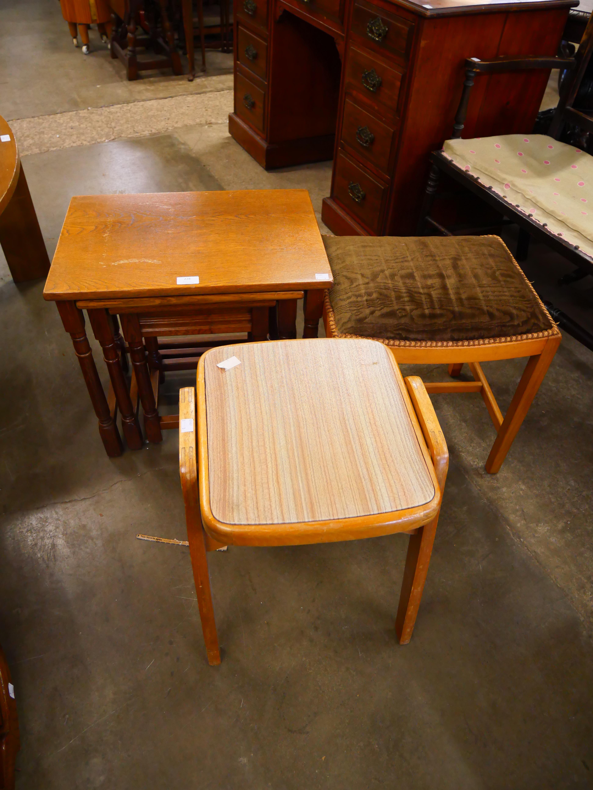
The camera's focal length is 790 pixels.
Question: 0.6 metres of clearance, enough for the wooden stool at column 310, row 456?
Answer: Yes

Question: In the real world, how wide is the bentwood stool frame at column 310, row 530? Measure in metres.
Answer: 0.42

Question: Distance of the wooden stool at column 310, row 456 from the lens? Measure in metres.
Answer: 1.30

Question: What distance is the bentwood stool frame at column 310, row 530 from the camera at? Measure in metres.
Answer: 1.21

